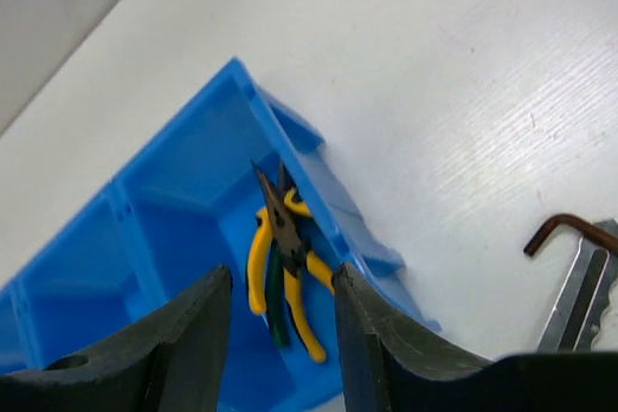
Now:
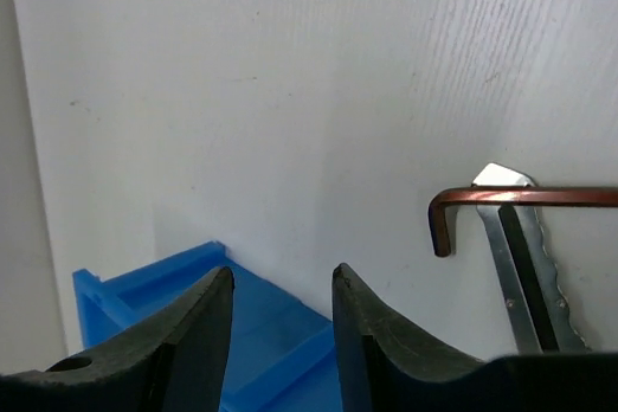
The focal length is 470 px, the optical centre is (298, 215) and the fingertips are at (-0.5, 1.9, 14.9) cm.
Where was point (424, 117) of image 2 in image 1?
[587, 162]
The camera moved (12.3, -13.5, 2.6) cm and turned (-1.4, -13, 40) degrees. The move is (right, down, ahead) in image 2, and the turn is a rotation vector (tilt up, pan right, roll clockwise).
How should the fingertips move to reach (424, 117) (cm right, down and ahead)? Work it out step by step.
Match in image 1: (587, 162)
Lens distortion: small
Without the rotation = (587, 162) rotated by (1.4, 13, -40) degrees = (621, -103)
Disparity in y = -103 - 117 = -220 px
Pixels from centre = -103 - 215 = -318 px
Depth = (focal length * move down - pixels from centre * move ahead) / disparity = (470 * (-13.5) - (-318) * 2.6) / (-220) = (-6345 - (-826.8)) / (-220) = -5518.2 / (-220) = 25.1 cm
Right of the camera = (x - centre x) * depth / focal length = (424 - 298) * 25.1 / 470 = 6.7 cm
Down from the camera = (y - centre y) * depth / focal length = (117 - 215) * 25.1 / 470 = -5.2 cm
Offset = (right, down, depth) - fingertips = (6.7, -5.2, 25.1) - (-0.5, 1.9, 14.9) = (7.2, -7.1, 10.2) cm
Between the fingers? no
